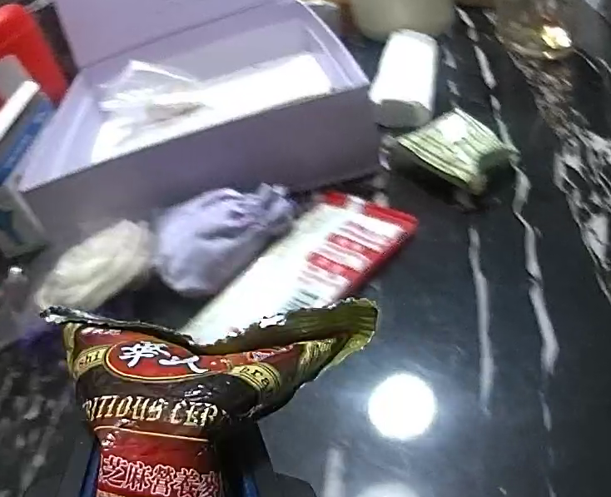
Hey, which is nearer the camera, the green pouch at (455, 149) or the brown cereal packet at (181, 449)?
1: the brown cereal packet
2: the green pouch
1: the brown cereal packet

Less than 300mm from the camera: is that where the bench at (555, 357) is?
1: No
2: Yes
2: Yes

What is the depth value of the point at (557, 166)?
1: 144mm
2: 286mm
2: 286mm

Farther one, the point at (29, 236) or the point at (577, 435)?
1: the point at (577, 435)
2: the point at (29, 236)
2: the point at (29, 236)

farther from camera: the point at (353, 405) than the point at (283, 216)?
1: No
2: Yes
1: No

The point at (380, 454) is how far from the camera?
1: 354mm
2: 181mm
2: 181mm

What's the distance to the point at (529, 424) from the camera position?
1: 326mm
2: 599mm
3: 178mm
3: 178mm

